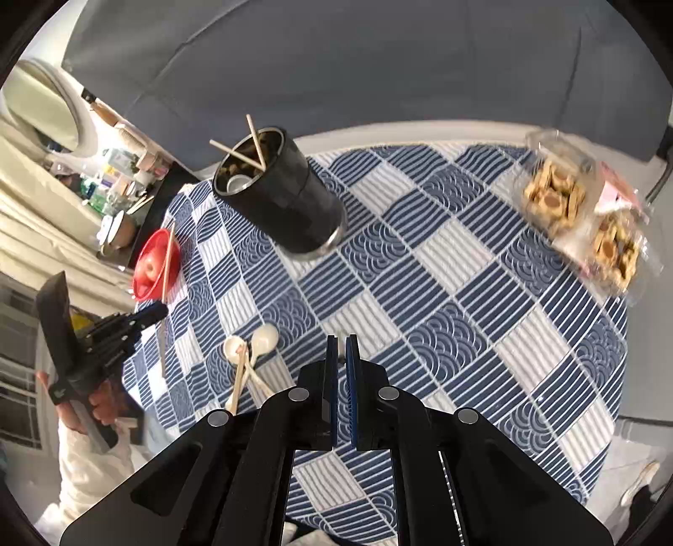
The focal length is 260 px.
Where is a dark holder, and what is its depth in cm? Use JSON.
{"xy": [286, 200], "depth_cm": 26.7}
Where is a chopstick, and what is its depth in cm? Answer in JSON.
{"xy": [253, 131], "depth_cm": 26.7}
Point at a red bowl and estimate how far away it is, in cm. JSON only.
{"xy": [160, 240], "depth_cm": 51.6}
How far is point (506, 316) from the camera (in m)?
0.242
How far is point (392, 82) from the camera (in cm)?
30.5
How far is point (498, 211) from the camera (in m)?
0.280
